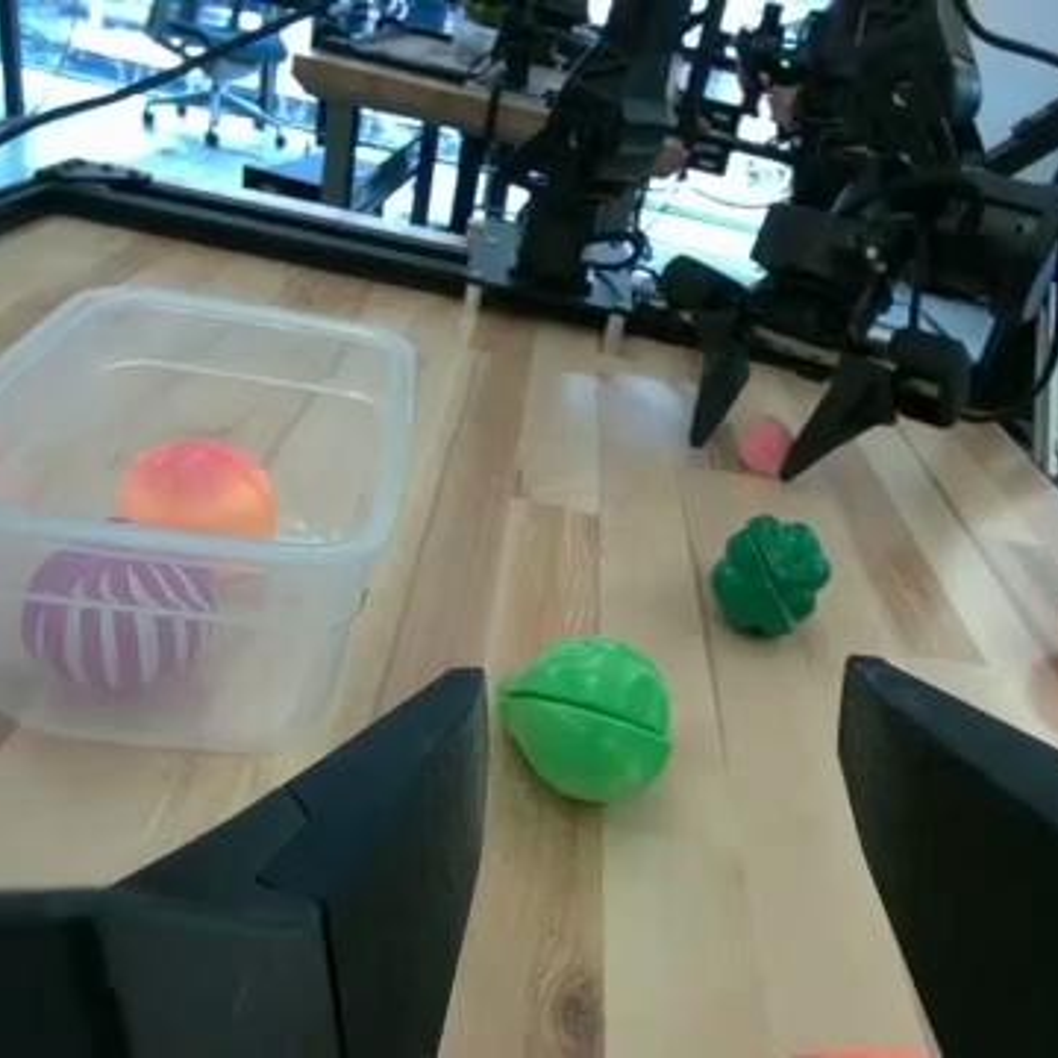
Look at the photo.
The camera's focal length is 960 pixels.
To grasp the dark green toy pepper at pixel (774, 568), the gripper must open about 4.1 centimeters.
